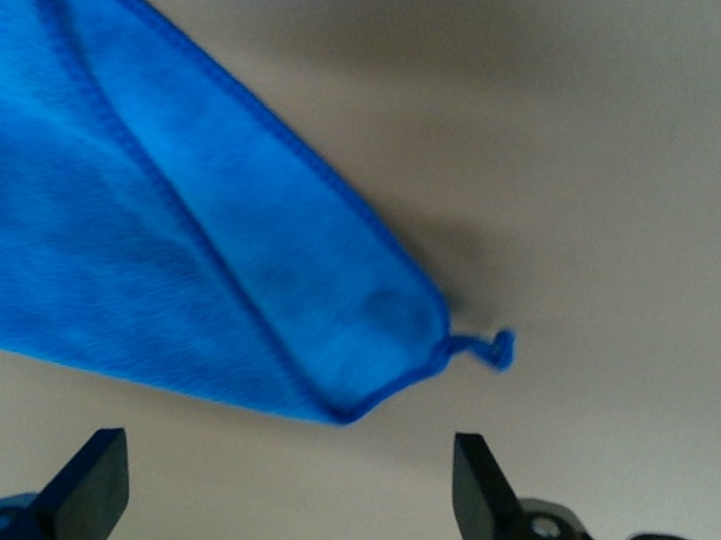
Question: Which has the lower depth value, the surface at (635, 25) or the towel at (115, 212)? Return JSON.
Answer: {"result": "surface at (635, 25)"}

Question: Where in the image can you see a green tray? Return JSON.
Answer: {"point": null}

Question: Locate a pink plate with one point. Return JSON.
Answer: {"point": null}

